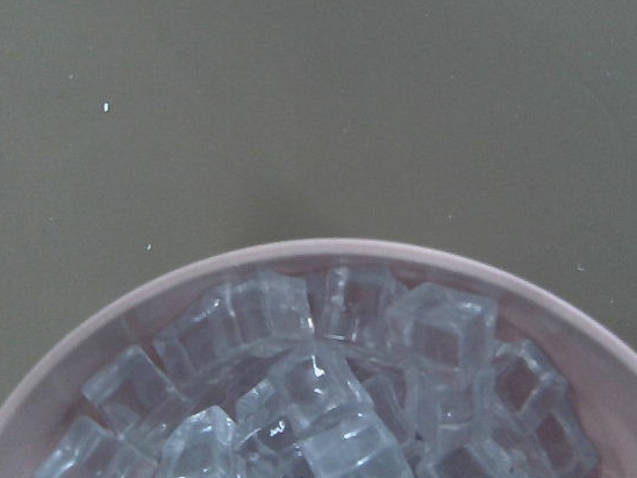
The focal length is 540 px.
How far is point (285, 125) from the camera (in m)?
0.22
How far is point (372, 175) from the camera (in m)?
0.22
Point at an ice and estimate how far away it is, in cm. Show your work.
Pixel: (141, 405)
Endpoints: (106, 366), (167, 435)
Size in the image = √((167 - 106)² + (435 - 366)²) = 92 px
True size ≈ 2.6 cm
Distance from the camera = focal length · true size / size in the image = 540 · 2.6 / 92 = 15.3 cm
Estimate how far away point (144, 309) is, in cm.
13.7
